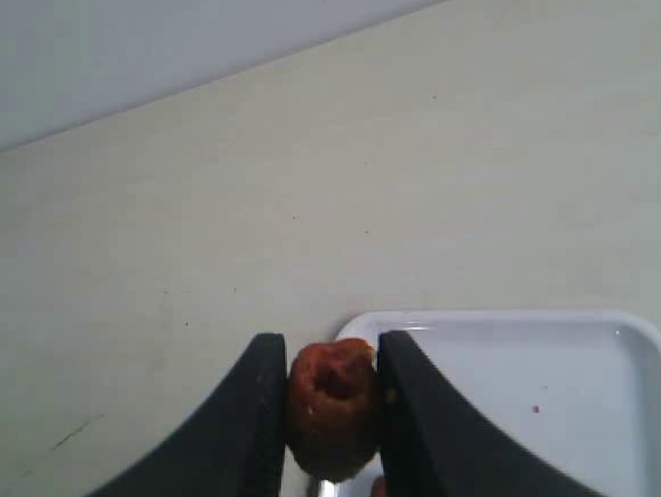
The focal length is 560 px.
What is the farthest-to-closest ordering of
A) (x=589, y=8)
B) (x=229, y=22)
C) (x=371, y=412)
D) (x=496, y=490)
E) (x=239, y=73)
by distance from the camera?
(x=239, y=73)
(x=229, y=22)
(x=589, y=8)
(x=371, y=412)
(x=496, y=490)

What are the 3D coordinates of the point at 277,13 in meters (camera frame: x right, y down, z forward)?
(-0.047, -0.207, 0.487)

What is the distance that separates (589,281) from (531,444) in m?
0.095

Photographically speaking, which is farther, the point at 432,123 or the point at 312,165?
the point at 312,165

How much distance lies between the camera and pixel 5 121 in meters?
0.705

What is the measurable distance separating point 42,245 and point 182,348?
0.272 metres

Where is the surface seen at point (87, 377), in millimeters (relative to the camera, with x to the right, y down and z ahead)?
(-217, 114, 512)

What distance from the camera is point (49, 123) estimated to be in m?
0.697

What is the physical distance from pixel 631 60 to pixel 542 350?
19.3 cm

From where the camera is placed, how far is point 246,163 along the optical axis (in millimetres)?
507

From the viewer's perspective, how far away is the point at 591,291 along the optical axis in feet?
1.049

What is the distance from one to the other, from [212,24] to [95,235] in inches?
9.71

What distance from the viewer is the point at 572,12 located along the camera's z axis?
38.9 centimetres

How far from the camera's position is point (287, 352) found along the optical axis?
41.0 centimetres

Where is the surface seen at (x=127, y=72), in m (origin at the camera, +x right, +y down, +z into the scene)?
(-0.214, -0.186, 0.588)

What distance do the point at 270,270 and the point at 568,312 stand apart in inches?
8.75

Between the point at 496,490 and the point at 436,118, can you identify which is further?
the point at 436,118

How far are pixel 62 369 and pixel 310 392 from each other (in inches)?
19.74

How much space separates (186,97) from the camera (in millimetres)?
592

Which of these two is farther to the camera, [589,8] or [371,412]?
[589,8]

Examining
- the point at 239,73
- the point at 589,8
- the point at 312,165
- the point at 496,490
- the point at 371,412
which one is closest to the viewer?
the point at 496,490

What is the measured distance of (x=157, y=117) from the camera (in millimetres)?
608

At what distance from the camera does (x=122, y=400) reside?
1.571 feet
